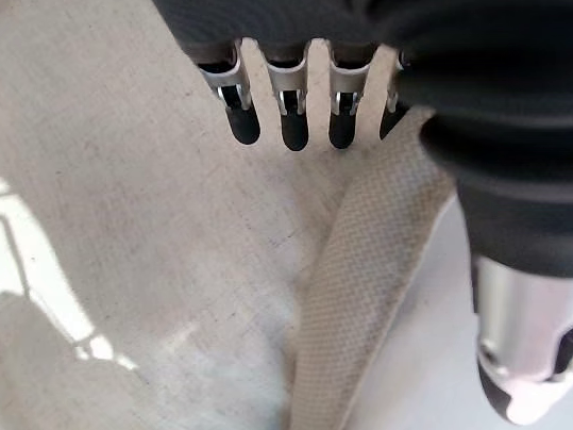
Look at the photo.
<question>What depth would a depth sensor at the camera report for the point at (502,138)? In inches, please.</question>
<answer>2.1 in</answer>
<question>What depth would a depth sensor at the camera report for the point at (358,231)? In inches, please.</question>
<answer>6.3 in</answer>
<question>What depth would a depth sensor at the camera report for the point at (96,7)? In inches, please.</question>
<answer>11.2 in</answer>
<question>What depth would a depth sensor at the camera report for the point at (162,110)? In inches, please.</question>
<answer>10.2 in</answer>
